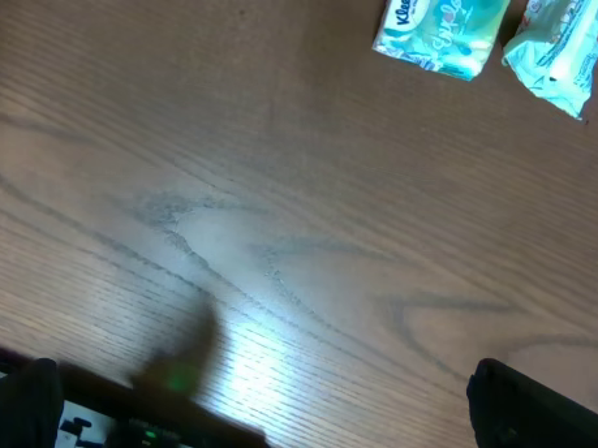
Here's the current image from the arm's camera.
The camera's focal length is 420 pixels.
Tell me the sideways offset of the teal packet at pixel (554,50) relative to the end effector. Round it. 0.18 metres to the right to line up with the teal packet at pixel (554,50).
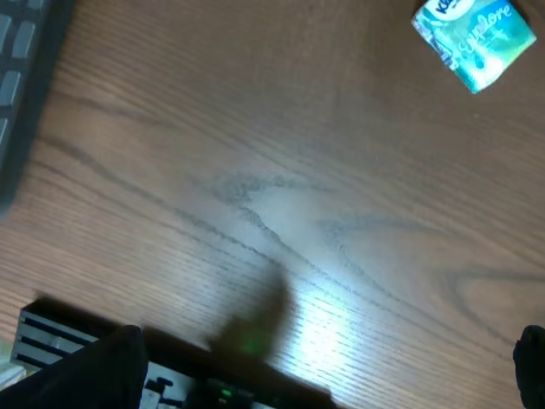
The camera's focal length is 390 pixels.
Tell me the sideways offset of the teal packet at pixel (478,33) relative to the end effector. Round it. 0.11 metres to the right to line up with the teal packet at pixel (478,33).
